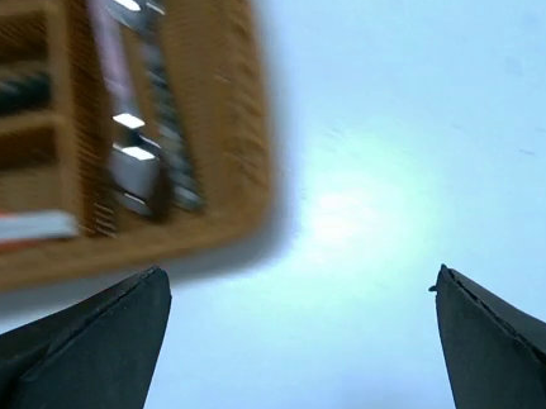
From this vantage point, how far off is the surface at (387, 326)? Give it in cm. Round it. Number only.
34

The surface at (60, 234) is how far from the camera? Give it in cm. Round it. Number only.
35

does the surface at (528, 82) exceed 20 centimeters in distance from the camera
yes

camera to the surface at (242, 186) distance pls
Give it in cm. Round it. Number only.
36

please estimate depth for the surface at (355, 189)
Give it in cm. Round it. Number only.
36

Give me the depth of the surface at (390, 272). Give it in cm. Round it. Number only.
34

The surface at (79, 170) is how far from the camera? Give it in cm. Round it. Number only.
34

